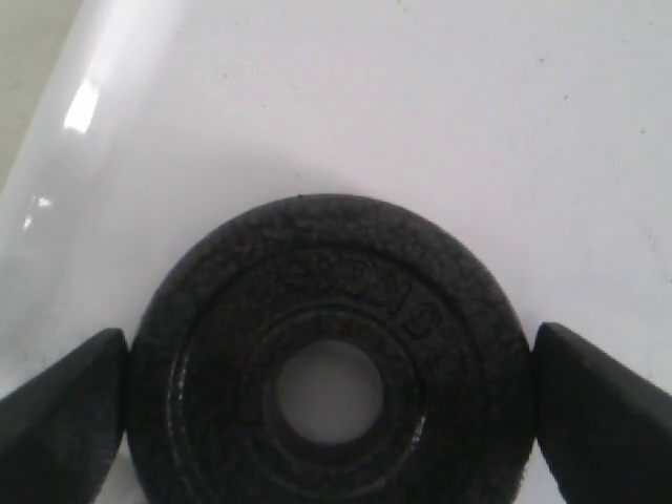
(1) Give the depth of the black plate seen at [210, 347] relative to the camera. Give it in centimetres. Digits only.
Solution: 9.7
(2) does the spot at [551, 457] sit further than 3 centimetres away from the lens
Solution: yes
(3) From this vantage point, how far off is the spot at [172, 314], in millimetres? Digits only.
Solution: 97
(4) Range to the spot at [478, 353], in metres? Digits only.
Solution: 0.097
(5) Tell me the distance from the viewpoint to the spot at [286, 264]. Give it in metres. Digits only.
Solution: 0.098
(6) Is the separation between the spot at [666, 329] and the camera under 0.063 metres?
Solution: no
